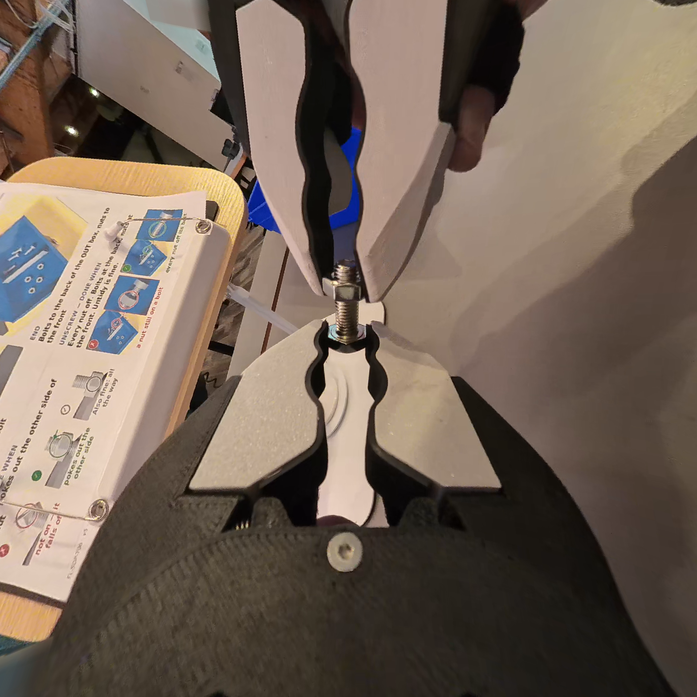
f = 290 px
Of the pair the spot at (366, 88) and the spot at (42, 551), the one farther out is the spot at (42, 551).
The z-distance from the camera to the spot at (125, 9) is 415.5 centimeters.
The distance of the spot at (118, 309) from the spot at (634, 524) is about 33.4 centimeters.
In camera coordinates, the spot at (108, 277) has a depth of 23.0 centimeters.
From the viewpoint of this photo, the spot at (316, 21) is 9.8 centimeters away.
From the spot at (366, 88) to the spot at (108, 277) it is 24.4 centimeters.
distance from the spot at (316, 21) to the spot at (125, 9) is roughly 697.2 centimeters
